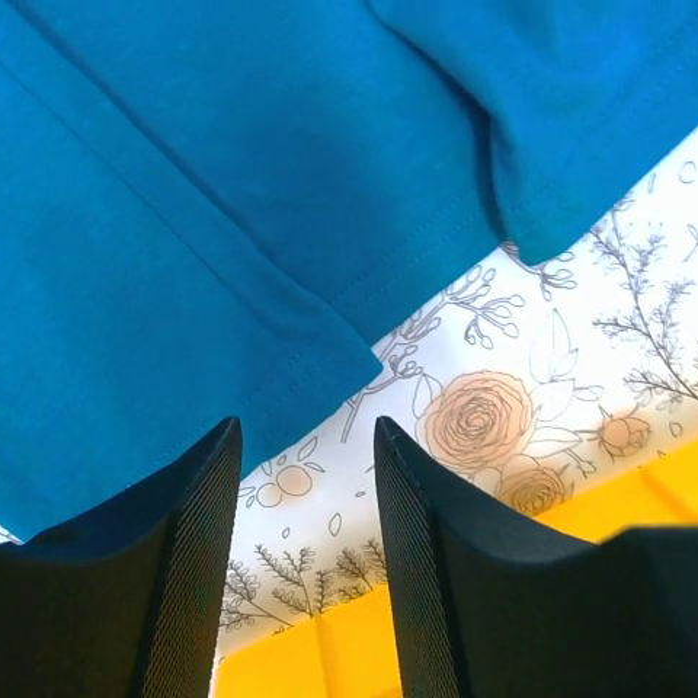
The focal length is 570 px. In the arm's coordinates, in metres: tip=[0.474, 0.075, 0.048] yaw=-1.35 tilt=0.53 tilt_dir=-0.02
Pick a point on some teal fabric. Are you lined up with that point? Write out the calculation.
Teal fabric: pixel (141, 221)
Spot straight below the gripper: (294, 384)
Error right in the image ≈ -0.041 m
Error up in the image ≈ 0.050 m
Image right, in the arm's axes = (cos(yaw), sin(yaw)) = (cos(-1.35), sin(-1.35)) = (0.219, -0.976)
Image up, in the arm's axes = (-sin(yaw), cos(yaw)) = (0.976, 0.219)
Move = error right × image right + error up × image up = -0.041 × (0.219, -0.976) + 0.050 × (0.976, 0.219) = (0.040, 0.051) m
Target = tip + move = (0.474, 0.075) + (0.040, 0.051) = (0.514, 0.126) m
Distance to move = √(0.040² + 0.051²) = 0.065 m
Lined up (within 0.02 m)? 0.065 ≥ 0.02, so no
